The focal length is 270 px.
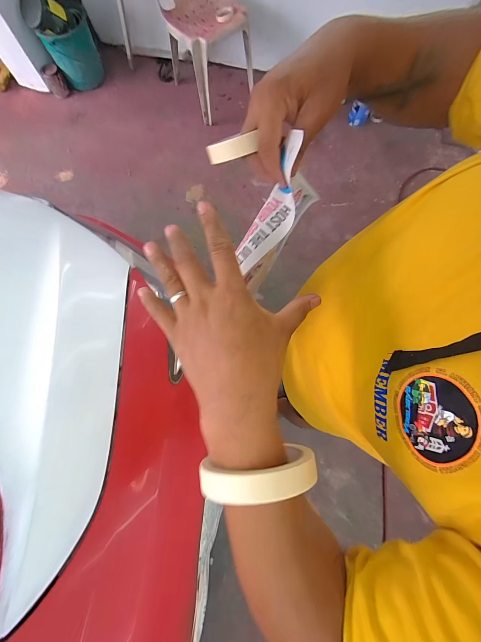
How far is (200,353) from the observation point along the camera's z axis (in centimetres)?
22.7

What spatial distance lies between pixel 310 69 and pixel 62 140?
2.02 m

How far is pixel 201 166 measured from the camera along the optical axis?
5.601 feet

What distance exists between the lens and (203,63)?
1451 mm

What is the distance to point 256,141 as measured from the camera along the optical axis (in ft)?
0.94

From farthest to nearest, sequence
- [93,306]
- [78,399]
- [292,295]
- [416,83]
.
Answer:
[292,295], [93,306], [78,399], [416,83]

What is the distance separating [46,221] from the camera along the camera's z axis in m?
0.69

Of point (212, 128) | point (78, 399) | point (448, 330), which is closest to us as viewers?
point (448, 330)

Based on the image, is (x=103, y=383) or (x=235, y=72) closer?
(x=103, y=383)

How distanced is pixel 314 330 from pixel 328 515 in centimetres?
125.4

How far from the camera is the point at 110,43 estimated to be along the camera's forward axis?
6.222ft

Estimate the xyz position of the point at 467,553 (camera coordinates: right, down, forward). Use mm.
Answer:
(155, 159, 188)

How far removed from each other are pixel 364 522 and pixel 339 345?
1354 millimetres

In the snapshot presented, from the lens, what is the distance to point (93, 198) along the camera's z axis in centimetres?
168.7

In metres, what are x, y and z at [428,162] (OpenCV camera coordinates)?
(1.135, -0.958, 1.662)

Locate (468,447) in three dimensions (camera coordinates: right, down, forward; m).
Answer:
(0.153, 0.085, 0.184)

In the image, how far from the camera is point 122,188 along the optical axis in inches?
67.21

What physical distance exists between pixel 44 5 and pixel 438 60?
7.729 ft

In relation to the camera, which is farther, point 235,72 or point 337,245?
point 235,72

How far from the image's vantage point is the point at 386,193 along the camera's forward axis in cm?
164.2

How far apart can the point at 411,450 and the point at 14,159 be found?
7.889 feet

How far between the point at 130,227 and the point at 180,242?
152.4 centimetres

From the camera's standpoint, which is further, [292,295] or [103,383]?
[292,295]
